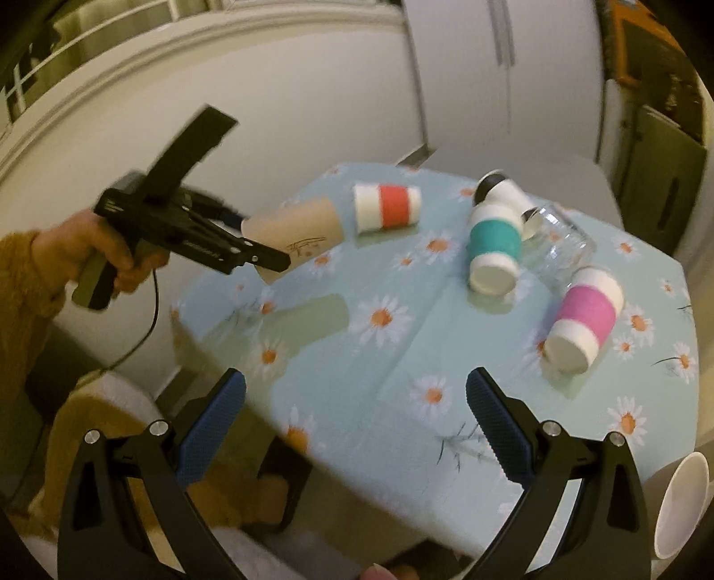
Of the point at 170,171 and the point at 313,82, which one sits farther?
the point at 313,82

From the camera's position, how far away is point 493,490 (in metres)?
0.16

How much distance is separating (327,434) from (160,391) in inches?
31.20

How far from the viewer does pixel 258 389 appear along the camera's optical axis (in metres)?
0.27

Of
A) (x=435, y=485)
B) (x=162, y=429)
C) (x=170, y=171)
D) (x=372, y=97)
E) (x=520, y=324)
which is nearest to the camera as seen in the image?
(x=162, y=429)

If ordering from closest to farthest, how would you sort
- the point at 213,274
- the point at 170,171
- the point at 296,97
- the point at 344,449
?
the point at 170,171, the point at 344,449, the point at 213,274, the point at 296,97

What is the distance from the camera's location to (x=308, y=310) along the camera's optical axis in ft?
1.06

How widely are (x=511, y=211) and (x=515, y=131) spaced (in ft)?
4.15

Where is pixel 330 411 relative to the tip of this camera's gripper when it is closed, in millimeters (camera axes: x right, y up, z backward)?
(-22, -70, -108)

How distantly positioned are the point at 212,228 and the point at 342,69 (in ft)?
3.42

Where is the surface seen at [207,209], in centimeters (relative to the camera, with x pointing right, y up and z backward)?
(-14.4, 8.5, -23.4)

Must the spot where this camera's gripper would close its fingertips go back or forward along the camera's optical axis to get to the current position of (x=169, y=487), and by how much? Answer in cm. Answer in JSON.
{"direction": "back", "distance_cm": 8.7}

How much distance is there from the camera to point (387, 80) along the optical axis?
1009 mm

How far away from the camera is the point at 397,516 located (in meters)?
0.17

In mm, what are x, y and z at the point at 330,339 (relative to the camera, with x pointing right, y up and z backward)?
(-24, -46, -291)

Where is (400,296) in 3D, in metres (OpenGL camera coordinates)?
(0.053, -0.001, -0.308)

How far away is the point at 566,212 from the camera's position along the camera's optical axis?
33.9cm

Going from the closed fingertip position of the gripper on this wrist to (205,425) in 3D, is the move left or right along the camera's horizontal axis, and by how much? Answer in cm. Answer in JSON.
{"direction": "left", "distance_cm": 4.9}

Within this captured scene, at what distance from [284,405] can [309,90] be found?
0.97 meters

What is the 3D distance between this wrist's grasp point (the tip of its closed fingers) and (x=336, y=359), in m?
0.15

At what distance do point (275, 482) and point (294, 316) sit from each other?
1.356ft

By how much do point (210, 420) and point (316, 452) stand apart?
16.8 cm

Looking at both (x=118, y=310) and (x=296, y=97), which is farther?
(x=296, y=97)

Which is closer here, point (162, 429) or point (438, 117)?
point (162, 429)

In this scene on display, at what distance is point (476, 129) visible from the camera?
117.6 cm

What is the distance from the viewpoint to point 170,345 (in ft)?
2.30

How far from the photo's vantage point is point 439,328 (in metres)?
0.27
